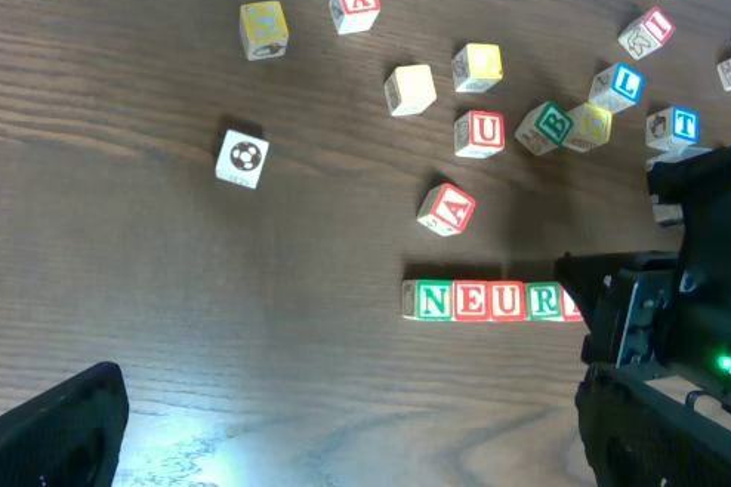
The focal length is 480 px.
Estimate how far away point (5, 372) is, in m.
0.310
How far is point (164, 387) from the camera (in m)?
0.332
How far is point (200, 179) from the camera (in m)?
0.359
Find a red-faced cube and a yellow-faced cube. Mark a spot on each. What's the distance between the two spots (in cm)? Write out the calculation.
Red-faced cube: at (478, 129), depth ≈ 38.8 cm
Yellow-faced cube: at (264, 28), depth ≈ 35.6 cm
Offset in the image plane ≈ 18.1 cm
Depth offset = 38.8 − 35.6 = 3.2 cm
Straight-line distance = √(offset in the image plane² + depth offset²) = √(18.1² + 3.2²) = 18.4 cm
